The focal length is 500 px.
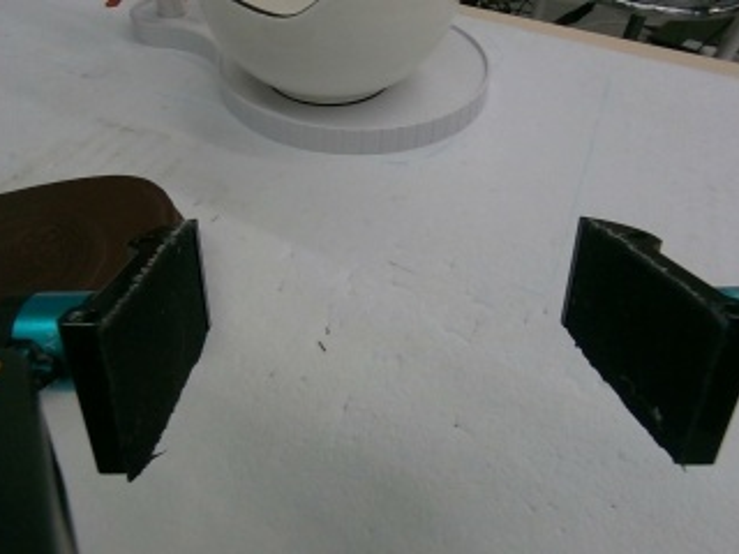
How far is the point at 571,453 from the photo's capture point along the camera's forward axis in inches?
6.52

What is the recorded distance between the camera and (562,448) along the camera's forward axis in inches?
6.55

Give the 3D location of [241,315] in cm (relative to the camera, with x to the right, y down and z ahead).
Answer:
(-5.0, 1.5, 19.4)

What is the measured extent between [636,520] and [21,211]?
23.7 centimetres

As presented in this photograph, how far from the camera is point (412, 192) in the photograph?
9.76 inches

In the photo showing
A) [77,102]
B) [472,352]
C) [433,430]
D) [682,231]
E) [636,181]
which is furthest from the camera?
[77,102]

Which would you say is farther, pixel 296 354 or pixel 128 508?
pixel 296 354

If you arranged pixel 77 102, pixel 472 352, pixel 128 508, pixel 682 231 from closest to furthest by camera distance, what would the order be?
1. pixel 128 508
2. pixel 472 352
3. pixel 682 231
4. pixel 77 102

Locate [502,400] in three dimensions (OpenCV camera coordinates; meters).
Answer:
(0.046, 0.043, 0.177)

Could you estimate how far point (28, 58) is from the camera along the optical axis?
1.048 feet

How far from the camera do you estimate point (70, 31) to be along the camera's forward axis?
13.72 inches

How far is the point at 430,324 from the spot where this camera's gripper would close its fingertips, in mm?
87

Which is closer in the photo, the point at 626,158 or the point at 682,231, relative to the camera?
the point at 682,231

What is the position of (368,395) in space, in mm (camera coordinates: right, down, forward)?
(-1, 41, 175)

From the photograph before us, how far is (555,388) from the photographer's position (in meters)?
0.181

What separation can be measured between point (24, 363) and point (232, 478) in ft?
0.330

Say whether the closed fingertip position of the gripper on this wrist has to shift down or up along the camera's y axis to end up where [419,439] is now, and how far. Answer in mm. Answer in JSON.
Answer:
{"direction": "down", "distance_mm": 47}

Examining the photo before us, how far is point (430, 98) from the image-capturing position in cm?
28.2

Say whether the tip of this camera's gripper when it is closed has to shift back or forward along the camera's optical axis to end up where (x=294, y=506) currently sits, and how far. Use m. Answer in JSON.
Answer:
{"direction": "forward", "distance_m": 0.036}

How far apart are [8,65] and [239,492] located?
32.6cm

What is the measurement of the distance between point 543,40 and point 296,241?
27.1cm

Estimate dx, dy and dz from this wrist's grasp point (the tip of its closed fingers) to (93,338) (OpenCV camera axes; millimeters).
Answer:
(-42, 2, -44)

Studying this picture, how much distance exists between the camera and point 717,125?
1.001ft

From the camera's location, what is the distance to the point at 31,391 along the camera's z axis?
6.1 cm

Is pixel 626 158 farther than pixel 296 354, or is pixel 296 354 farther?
pixel 626 158

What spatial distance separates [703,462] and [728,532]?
0.100m

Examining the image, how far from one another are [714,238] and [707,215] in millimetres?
16
